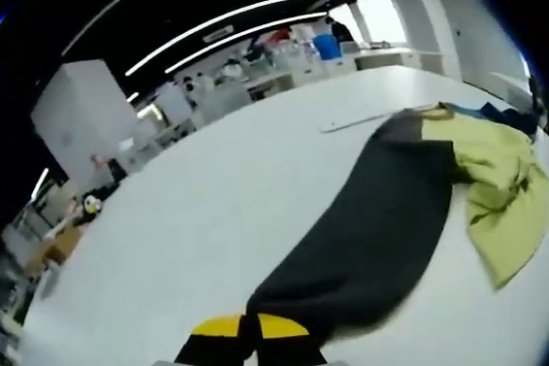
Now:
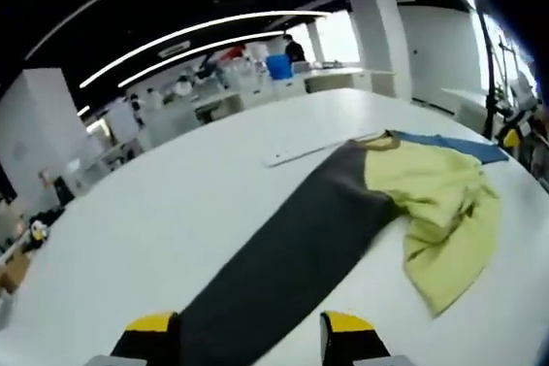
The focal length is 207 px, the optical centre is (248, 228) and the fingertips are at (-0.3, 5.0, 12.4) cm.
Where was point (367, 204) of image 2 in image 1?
[427, 168]
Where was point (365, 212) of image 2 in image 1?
[426, 176]
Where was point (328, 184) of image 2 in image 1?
[388, 148]
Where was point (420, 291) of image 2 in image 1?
[483, 256]
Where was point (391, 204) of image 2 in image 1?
[451, 167]
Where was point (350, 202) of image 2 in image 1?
[412, 166]
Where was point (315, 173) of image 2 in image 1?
[376, 137]
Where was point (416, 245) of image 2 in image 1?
[477, 209]
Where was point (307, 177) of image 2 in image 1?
[369, 140]
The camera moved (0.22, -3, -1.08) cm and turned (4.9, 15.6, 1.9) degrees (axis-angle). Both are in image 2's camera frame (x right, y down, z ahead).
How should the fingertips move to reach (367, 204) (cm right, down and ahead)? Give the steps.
In image 1: (427, 168)
Lens distortion: too large to triangulate
Depth ≈ 21.6 cm
Right of the camera ≈ 14.2 cm
Down from the camera ≈ -2.9 cm
Offset = (right, down, depth) - fingertips = (14.2, -2.9, 21.6) - (-0.3, 5.0, 12.4) = (14.5, -7.9, 9.2) cm
Between the fingers? no
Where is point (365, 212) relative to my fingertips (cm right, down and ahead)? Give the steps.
In image 1: (426, 176)
Lens distortion: too large to triangulate
Depth ≈ 21.6 cm
Right of the camera ≈ 13.9 cm
Down from the camera ≈ -2.0 cm
Offset = (right, down, depth) - fingertips = (13.9, -2.0, 21.6) - (-0.3, 5.0, 12.4) = (14.2, -7.0, 9.2) cm
Between the fingers? no
